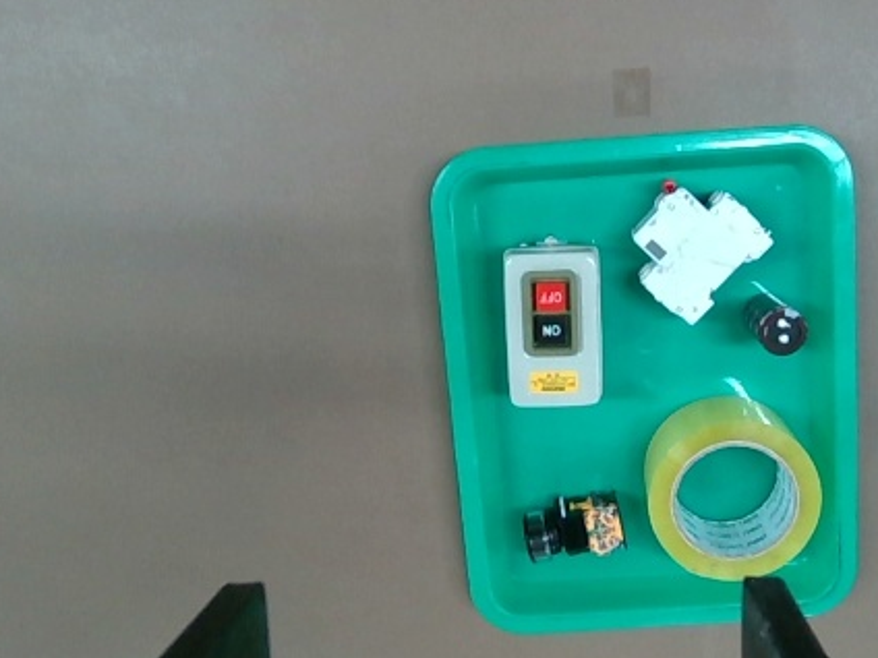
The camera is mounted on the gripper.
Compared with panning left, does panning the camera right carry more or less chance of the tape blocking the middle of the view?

more

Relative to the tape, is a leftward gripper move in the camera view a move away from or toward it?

away from

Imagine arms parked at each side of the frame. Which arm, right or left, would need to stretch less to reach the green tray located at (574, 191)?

right

